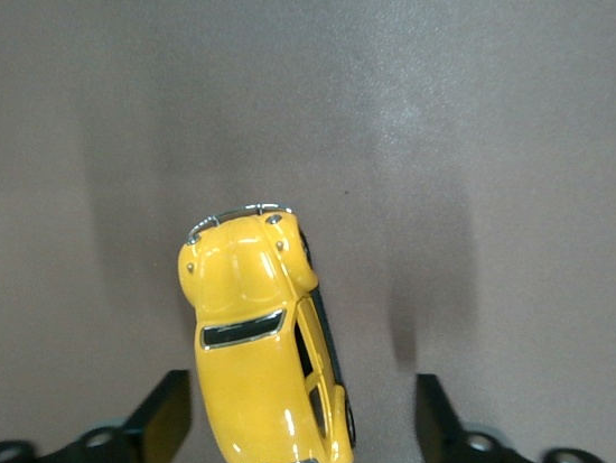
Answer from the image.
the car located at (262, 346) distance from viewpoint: 141 mm.
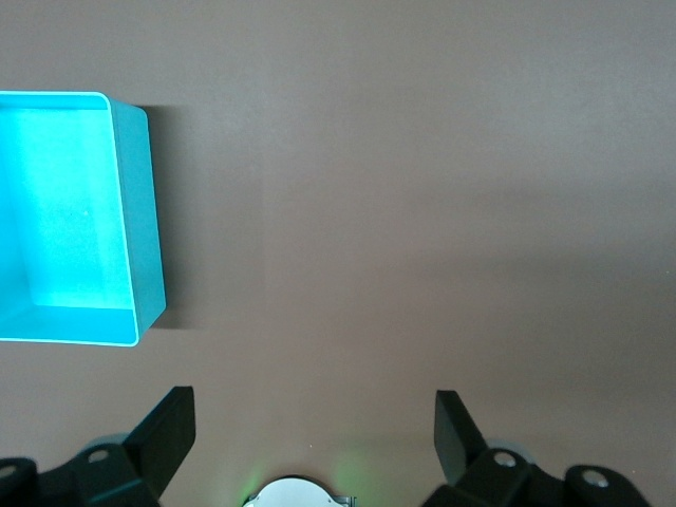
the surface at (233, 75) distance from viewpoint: 544 mm.
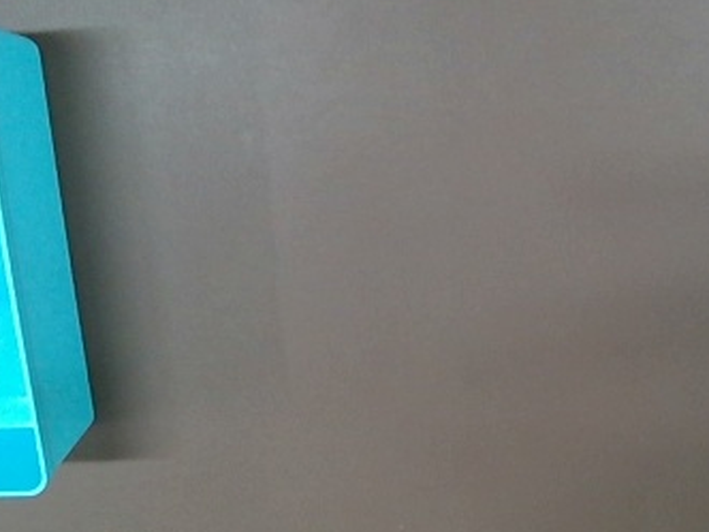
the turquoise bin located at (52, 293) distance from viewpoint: 620 mm.
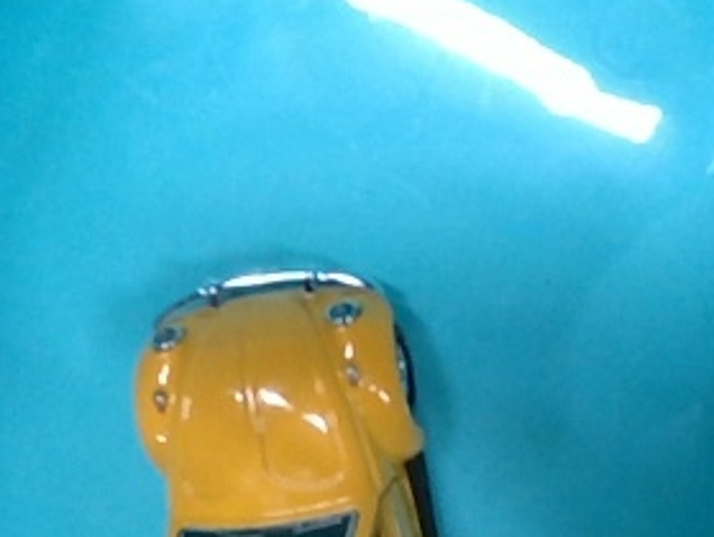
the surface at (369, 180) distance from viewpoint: 182 mm.
